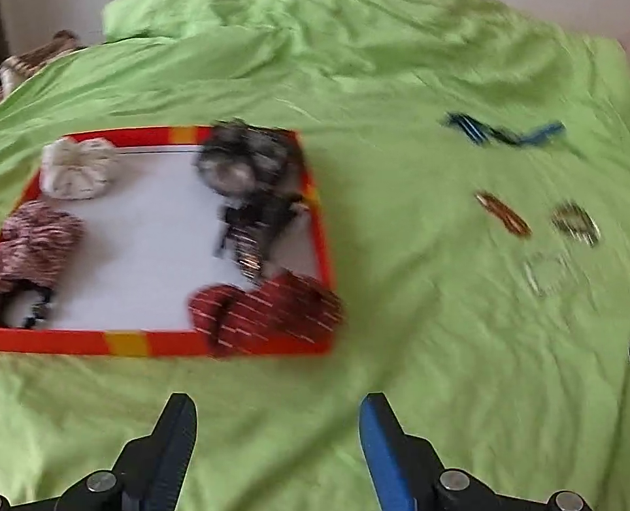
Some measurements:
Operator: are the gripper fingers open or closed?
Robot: open, with a gap between them
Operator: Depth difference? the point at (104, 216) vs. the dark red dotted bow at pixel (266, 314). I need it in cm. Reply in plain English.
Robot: The point at (104, 216) sits 11.7 cm further back.
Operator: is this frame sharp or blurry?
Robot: It's somewhat blurry, with the small items looking smeared.
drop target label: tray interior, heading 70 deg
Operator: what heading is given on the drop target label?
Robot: 70 deg
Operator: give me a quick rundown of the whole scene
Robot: A shallow red-edged tray with a pale inside sits on a wrinkled green sheet, holding several bunched fabric accessories in white, dark and reddish colours. A few small band-like items lie on the sheet to the right, including a blue one and a reddish one. Two dark gripper fingers stick up from the bottom edge.
